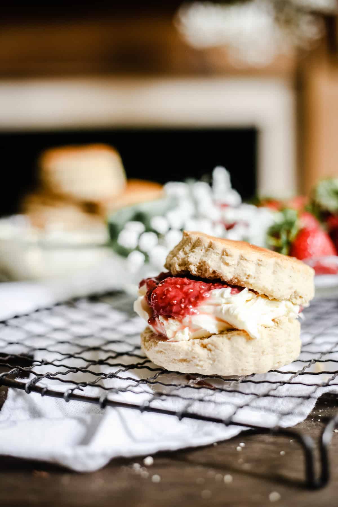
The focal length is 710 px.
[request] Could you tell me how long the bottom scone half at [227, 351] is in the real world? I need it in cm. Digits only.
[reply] 5.8
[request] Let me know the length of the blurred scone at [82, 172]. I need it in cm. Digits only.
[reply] 6.9
